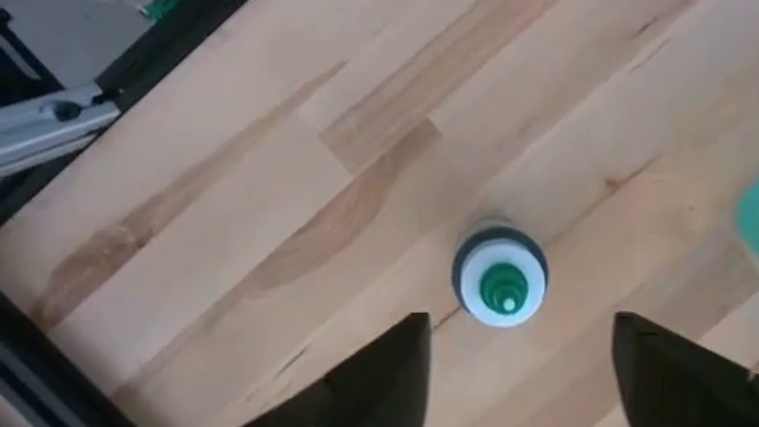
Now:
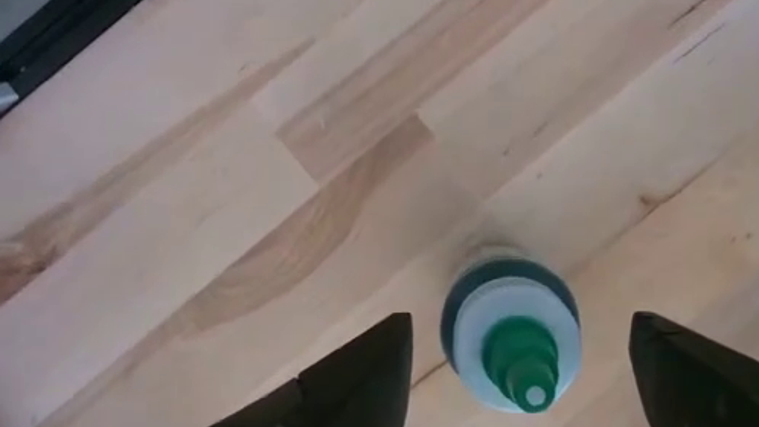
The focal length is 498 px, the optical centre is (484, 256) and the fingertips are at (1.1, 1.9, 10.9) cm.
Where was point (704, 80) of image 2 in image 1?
[656, 84]
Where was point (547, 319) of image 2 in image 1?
[522, 265]
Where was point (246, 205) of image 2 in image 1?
[296, 192]
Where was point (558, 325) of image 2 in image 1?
[530, 269]
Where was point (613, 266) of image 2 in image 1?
[584, 235]
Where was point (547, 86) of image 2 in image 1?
[531, 93]
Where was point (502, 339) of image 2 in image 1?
[490, 276]
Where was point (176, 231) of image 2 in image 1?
[242, 214]
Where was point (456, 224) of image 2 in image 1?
[460, 205]
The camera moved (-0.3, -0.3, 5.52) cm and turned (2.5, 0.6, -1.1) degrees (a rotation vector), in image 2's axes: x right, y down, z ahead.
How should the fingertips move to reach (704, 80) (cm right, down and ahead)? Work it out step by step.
In image 1: (656, 84)
Lens distortion: small
Corrected for the turn = (656, 84) rotated by (-2.5, -0.6, 1.1) degrees = (651, 112)
Disparity in x = 651 - 704 = -53 px
Pixels from centre = 651 - 484 = 167 px
Depth = (focal length × move right - pixels from centre × move ahead) / disparity = (498 × (-0.3) - 167 × 5.52) / (-53) = (-149.4 - 921.84) / (-53) = -1071.24 / (-53) = 20.2 cm
Right of the camera = (x - centre x) × depth / focal length = (704 - 484) × 20.2 / 498 = 8.9 cm
Down from the camera = (y - centre y) × depth / focal length = (80 - 256) × 20.2 / 498 = -7.1 cm
Offset = (right, down, depth) - fingertips = (8.9, -7.1, 20.2) - (1.1, 1.9, 10.9) = (7.8, -9.0, 9.3) cm
If I closed now, would that point be between the fingertips? no
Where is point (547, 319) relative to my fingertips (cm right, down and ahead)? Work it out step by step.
In image 1: (522, 265)
Lens distortion: small
Corrected for the turn = (522, 265) rotated by (-2.5, -0.6, 1.1) degrees = (516, 287)
Disparity in y = 287 - 319 = -32 px
Pixels from centre = 287 - 256 = 31 px
Depth = (focal length × move down - pixels from centre × move ahead) / disparity = (498 × (-0.3) - 31 × 5.52) / (-32) = (-149.4 - 171.12) / (-32) = -320.52 / (-32) = 10.0 cm
Right of the camera = (x - centre x) × depth / focal length = (547 - 484) × 10.0 / 498 = 1.3 cm
Down from the camera = (y - centre y) × depth / focal length = (319 - 256) × 10.0 / 498 = 1.3 cm
Offset = (right, down, depth) - fingertips = (1.3, 1.3, 10.0) - (1.1, 1.9, 10.9) = (0.2, -0.6, -0.9) cm
If I closed now, would that point be between the fingertips? yes
